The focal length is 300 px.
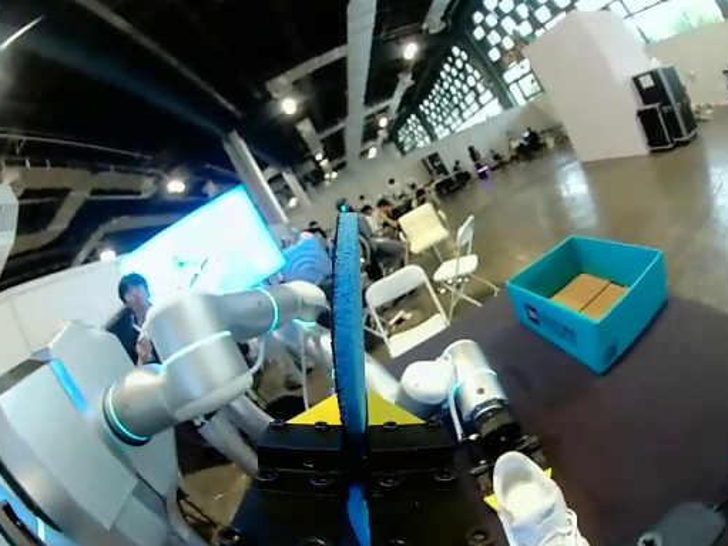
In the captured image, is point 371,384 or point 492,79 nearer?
point 371,384

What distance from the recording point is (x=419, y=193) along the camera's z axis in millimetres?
7387

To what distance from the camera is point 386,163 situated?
744.3 centimetres

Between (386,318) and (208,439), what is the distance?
6.982 ft

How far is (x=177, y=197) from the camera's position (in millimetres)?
6036

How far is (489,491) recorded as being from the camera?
1.184 feet

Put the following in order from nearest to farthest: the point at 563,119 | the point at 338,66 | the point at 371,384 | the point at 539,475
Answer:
the point at 539,475
the point at 371,384
the point at 563,119
the point at 338,66

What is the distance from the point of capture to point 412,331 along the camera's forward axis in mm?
1851

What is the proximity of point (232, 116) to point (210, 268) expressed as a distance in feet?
18.70

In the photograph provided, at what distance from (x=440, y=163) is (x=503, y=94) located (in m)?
2.60

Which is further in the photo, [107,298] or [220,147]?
[220,147]

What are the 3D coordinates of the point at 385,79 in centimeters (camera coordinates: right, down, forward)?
(59.9, -523.2, 687.7)

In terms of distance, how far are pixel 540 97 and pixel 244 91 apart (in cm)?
668.4

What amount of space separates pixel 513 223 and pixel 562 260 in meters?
3.77

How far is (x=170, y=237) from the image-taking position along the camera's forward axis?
1632 mm

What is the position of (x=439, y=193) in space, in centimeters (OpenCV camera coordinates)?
(195.0, -206.5, 740.4)

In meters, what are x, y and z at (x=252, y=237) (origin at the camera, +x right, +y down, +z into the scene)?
(-0.727, -0.237, 1.867)

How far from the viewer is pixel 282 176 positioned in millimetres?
7424

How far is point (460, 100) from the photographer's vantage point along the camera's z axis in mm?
6702

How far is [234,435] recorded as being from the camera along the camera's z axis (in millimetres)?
1413

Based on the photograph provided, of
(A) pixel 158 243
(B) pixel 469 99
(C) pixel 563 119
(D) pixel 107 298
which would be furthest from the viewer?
(B) pixel 469 99

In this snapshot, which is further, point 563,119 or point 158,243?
point 563,119

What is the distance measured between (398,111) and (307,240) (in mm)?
5747
